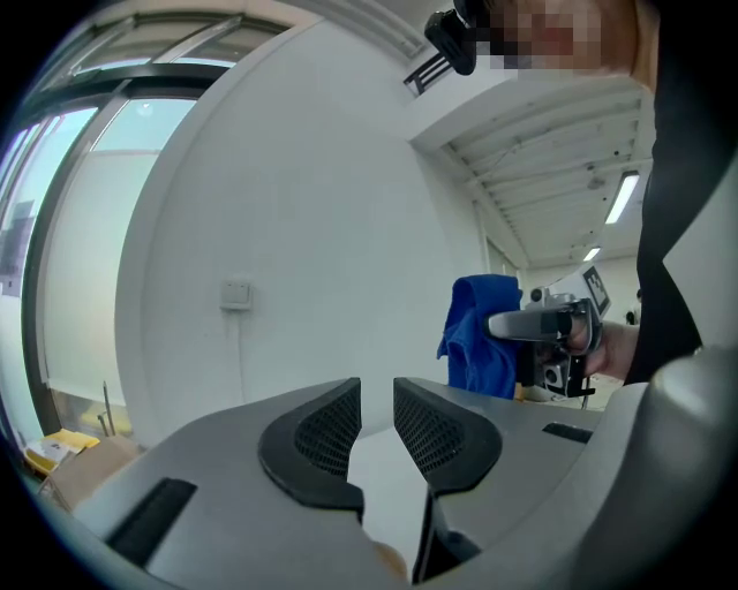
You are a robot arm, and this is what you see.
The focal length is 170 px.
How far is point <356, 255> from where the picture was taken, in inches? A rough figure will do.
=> 27 inches or so.
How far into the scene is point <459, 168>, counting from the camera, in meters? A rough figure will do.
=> I'd say 1.24 meters.
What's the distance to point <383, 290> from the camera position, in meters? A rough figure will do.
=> Approximately 0.75 meters.
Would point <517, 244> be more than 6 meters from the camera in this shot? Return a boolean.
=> False
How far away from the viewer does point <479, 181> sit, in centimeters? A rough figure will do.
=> That's 153 centimeters.
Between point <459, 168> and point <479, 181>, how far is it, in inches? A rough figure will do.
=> ~20 inches
